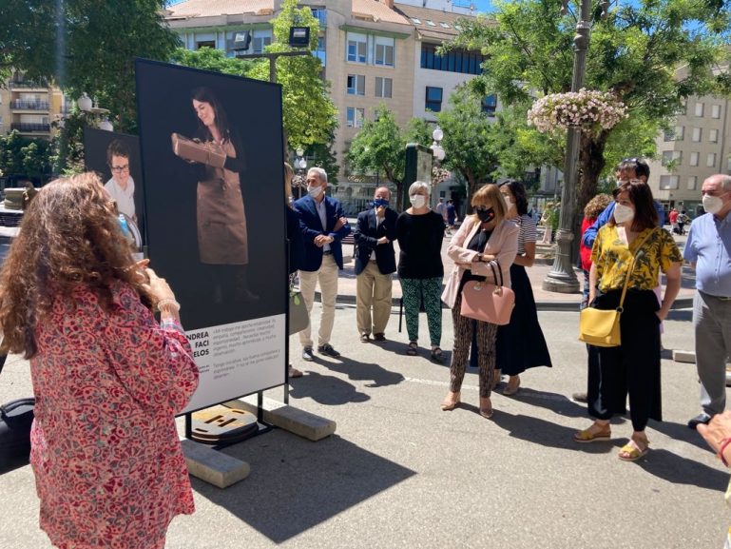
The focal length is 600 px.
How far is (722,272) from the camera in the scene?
4580mm

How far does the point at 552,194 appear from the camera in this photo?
2496 inches

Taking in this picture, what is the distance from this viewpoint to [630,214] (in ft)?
13.3

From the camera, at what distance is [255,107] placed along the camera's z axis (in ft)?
13.5

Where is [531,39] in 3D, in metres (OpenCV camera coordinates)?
(4.23, -5.97, 15.38)

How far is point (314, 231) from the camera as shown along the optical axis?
6.60 m

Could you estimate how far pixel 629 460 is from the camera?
165 inches

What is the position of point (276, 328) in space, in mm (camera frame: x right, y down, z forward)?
(-658, 399, 4453)

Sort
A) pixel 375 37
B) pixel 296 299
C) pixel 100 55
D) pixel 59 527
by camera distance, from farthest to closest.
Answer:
pixel 375 37 > pixel 100 55 > pixel 296 299 > pixel 59 527

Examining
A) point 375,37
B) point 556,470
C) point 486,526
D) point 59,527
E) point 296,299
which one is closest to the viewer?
point 59,527

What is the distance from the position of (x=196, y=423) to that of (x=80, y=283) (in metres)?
2.98

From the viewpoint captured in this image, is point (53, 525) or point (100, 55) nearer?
point (53, 525)

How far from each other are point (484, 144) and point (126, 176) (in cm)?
3657

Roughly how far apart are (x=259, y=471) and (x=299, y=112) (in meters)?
20.2

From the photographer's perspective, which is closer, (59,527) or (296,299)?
(59,527)

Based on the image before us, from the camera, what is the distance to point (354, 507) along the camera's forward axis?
3.47 metres

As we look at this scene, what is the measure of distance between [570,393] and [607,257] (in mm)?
1959

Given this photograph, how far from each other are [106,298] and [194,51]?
4052 centimetres

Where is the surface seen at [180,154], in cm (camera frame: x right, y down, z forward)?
(-114, -73, 370)

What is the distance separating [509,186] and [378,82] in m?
50.8

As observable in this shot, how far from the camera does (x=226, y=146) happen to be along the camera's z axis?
3.92 meters

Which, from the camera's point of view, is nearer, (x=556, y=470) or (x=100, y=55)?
(x=556, y=470)

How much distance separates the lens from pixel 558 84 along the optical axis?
15.0 metres
